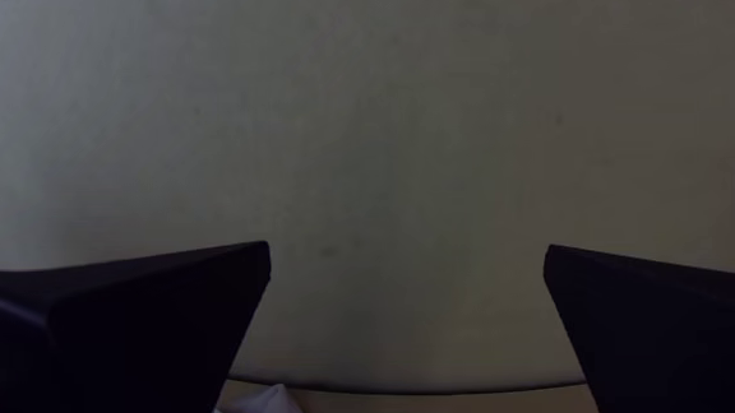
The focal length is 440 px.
the spot at pixel (x=387, y=383) distance from viewpoint: 47.1 centimeters
the spot at pixel (x=516, y=9) camera range: 27.3 centimeters
measured distance the spot at pixel (x=230, y=398) to the spot at pixel (x=516, y=9): 48.6 centimeters
the spot at pixel (x=573, y=12) depth estimate: 26.5 centimeters
the spot at pixel (x=231, y=121) compared to the spot at pixel (x=230, y=398), nearer: the spot at pixel (x=231, y=121)
farther object (the spot at pixel (x=509, y=22) | the spot at pixel (x=375, y=205)): the spot at pixel (x=375, y=205)
